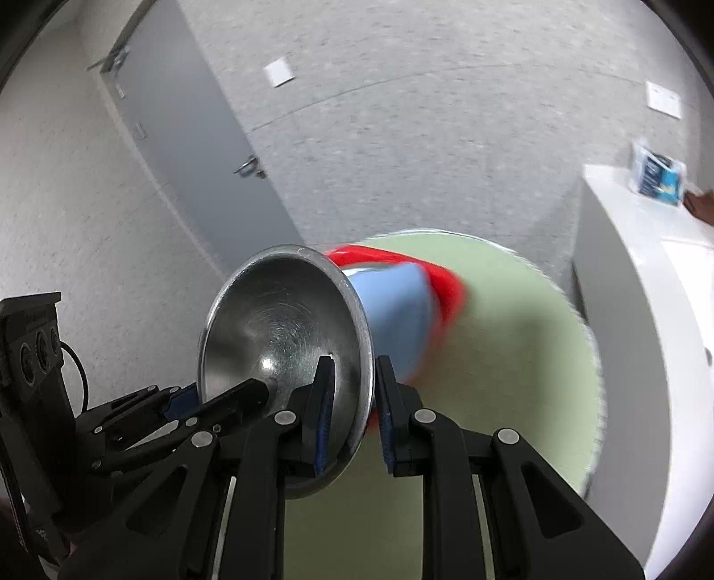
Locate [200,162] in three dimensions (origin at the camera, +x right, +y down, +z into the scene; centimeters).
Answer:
(-78.3, -66.8, 110.7)

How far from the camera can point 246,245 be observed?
1.521m

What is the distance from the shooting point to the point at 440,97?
0.613 meters

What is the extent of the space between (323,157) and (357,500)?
3.104 ft

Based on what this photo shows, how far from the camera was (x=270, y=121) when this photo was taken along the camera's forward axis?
0.835m

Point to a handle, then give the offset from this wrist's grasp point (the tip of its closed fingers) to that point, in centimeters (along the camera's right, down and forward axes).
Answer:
[249, 164], offset (-47.2, -60.9, 92.2)

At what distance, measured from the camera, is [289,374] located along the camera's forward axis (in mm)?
161

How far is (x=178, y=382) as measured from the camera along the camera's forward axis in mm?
1486

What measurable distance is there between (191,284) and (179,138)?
956 millimetres

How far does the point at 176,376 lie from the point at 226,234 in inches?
38.41

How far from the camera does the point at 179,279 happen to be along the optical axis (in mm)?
1523

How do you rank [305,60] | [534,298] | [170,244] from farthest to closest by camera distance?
[170,244] > [305,60] > [534,298]

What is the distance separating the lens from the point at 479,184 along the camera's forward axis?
0.752 meters

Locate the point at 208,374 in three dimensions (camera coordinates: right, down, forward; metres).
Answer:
(-0.100, 0.053, 0.163)

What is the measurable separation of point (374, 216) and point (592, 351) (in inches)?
34.10

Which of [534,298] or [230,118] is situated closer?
[534,298]

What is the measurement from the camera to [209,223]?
4.839 feet

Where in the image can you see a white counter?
(633, 285)

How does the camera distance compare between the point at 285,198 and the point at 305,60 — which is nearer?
the point at 305,60
